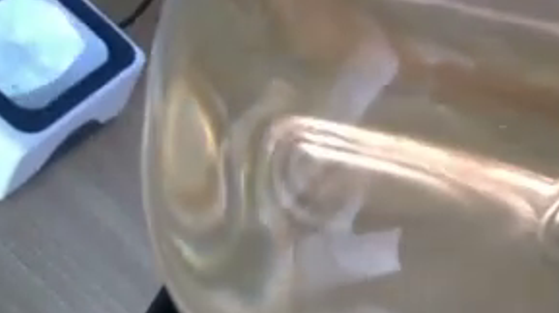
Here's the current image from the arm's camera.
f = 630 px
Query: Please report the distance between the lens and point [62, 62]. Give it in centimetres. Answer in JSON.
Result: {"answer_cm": 41.1}
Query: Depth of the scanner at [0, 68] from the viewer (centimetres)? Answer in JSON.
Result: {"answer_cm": 39.3}
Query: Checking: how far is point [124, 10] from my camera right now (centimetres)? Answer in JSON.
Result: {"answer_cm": 52.9}
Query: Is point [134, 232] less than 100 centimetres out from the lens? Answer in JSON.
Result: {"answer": true}
